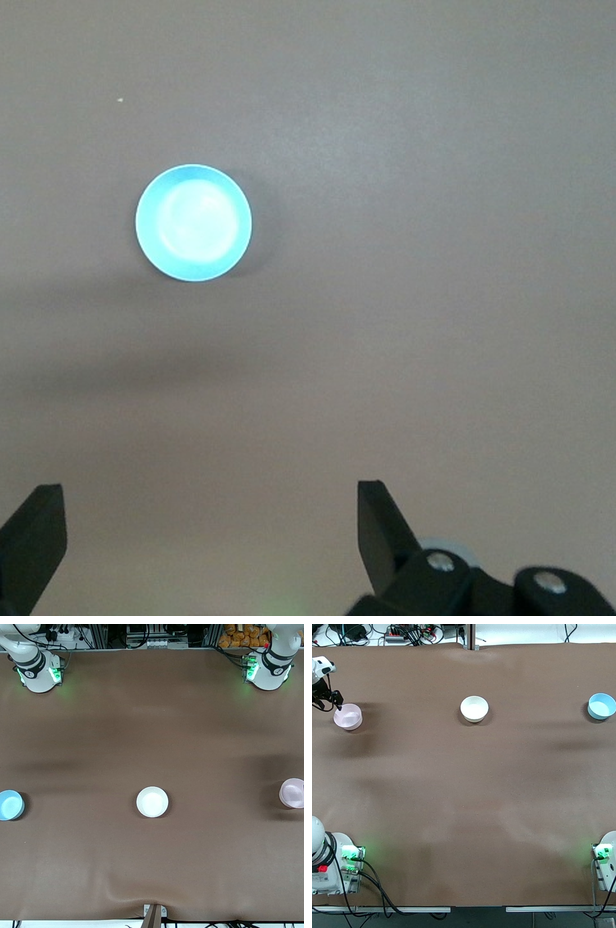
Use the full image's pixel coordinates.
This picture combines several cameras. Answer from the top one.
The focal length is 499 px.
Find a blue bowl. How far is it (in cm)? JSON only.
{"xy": [193, 222], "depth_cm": 55.7}
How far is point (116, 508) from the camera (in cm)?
62.1
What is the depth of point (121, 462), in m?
0.611
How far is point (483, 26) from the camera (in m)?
0.517
